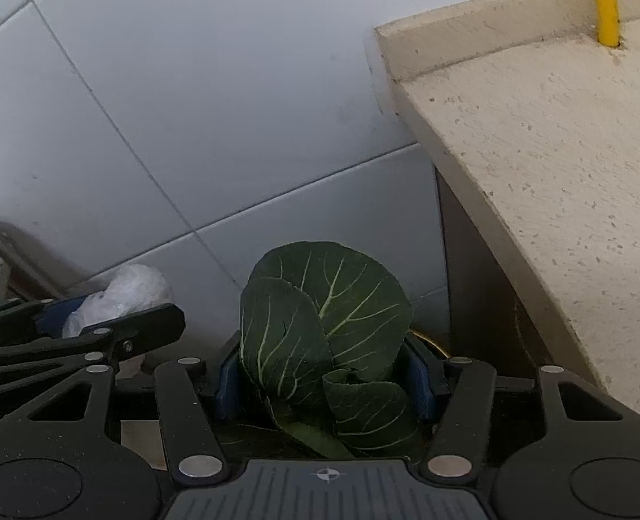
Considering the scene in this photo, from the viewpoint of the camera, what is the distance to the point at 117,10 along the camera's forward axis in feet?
0.699

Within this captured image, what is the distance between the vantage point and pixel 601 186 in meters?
0.183

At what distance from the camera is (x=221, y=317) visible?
0.476m

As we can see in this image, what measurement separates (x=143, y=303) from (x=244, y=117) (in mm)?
173

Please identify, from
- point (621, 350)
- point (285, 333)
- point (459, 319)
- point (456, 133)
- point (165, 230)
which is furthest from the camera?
point (459, 319)

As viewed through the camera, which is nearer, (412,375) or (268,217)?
(412,375)

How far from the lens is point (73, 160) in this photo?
28.6 centimetres

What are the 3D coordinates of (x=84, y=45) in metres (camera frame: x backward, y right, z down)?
(-0.224, -0.159, -0.142)

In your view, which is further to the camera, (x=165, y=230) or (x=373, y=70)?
(x=165, y=230)

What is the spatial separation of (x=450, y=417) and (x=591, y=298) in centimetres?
12.5

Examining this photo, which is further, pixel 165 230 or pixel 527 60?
pixel 165 230

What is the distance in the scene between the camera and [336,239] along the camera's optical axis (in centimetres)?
42.2

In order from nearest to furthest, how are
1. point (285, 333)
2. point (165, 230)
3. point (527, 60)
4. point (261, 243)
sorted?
point (285, 333), point (527, 60), point (165, 230), point (261, 243)

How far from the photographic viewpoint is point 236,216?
0.372m

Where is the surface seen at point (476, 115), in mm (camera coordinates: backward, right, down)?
(-240, 98, -90)

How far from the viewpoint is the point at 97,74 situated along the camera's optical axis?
242 mm

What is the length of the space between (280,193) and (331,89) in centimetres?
10.5

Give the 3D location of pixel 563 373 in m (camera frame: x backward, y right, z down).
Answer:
(-0.082, 0.055, 0.026)

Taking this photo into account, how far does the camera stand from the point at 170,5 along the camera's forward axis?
8.72 inches

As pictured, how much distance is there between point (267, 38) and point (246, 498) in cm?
27.5

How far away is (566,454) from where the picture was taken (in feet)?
0.180

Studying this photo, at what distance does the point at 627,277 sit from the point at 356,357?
5.40 inches

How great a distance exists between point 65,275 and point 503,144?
1.319 ft
